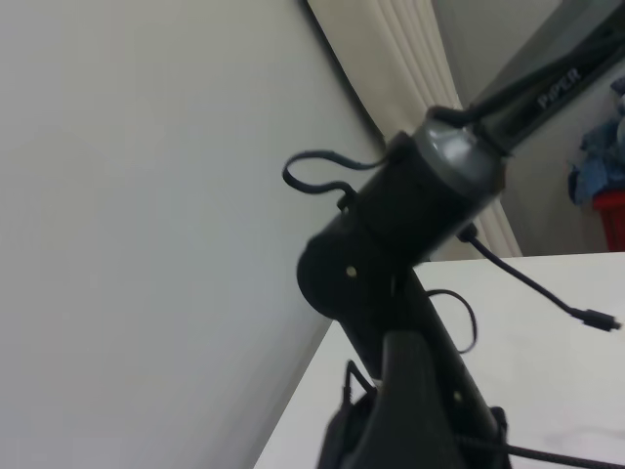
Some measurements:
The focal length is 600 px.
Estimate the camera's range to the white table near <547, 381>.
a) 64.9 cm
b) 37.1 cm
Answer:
a)
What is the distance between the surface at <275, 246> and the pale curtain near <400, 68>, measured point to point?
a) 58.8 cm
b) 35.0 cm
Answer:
b)
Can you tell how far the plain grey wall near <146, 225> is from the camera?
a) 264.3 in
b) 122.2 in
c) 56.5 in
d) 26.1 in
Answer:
d)
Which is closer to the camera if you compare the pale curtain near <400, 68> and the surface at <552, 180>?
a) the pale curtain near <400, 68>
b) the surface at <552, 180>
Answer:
a)
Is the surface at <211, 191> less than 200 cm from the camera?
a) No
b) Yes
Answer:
b)
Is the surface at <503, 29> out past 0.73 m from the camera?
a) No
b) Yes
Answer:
b)
